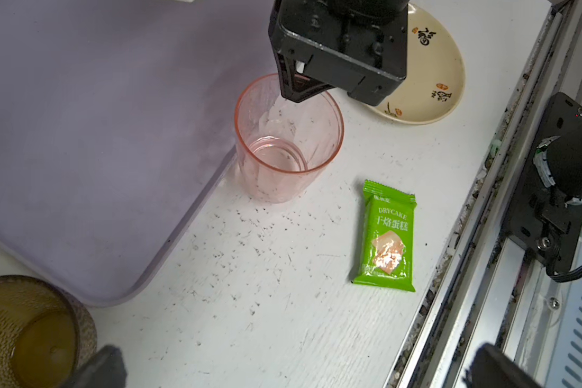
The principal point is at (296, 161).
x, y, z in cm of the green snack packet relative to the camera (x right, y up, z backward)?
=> 7.6, -6.5, -30.2
